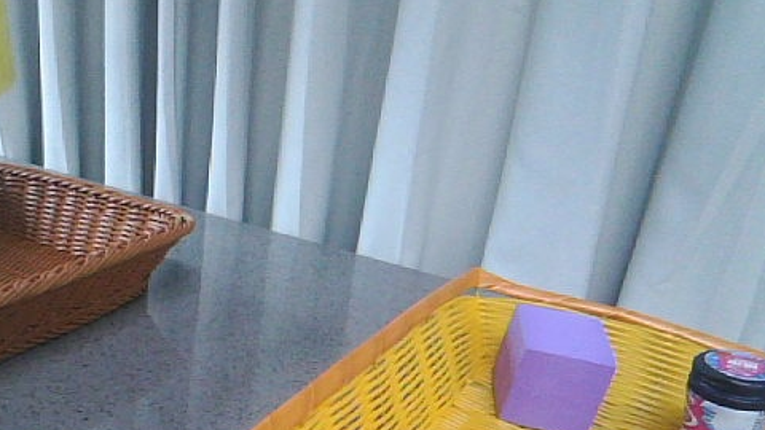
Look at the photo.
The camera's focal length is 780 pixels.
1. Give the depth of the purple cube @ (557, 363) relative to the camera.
49.0 cm.
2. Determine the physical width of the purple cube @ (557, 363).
7.3 cm.
